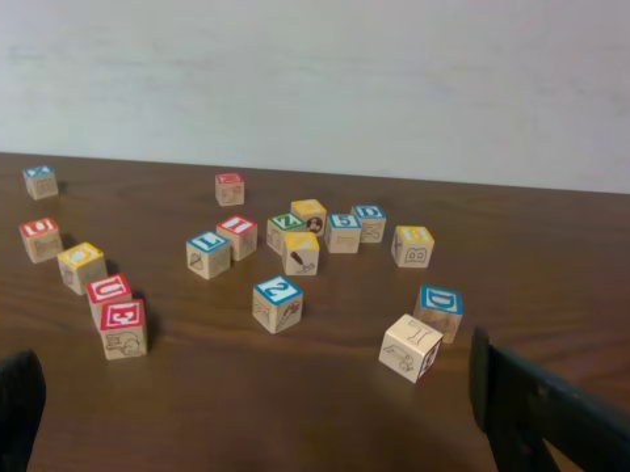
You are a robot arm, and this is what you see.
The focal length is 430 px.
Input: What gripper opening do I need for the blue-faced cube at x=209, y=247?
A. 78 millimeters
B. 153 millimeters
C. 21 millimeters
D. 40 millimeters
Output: D
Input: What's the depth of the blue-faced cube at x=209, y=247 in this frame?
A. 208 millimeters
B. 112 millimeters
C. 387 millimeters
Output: C
